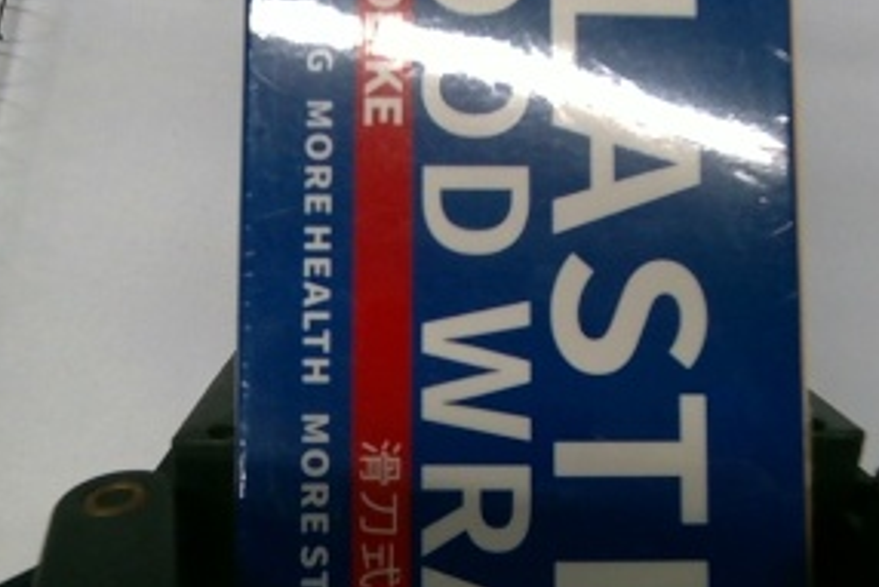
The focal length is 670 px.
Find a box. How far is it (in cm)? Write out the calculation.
Position in the image: (524, 514)
Opposite edges: (241, 319), (797, 319)
Apparent size = 797 - 241 = 556 px
Actual size: about 4.6 cm
Distance from the camera = focal length * actual size / apparent size = 670 * 4.6 / 556 = 5.5 cm
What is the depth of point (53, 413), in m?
0.177
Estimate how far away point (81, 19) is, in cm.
18.6
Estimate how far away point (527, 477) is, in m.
0.055
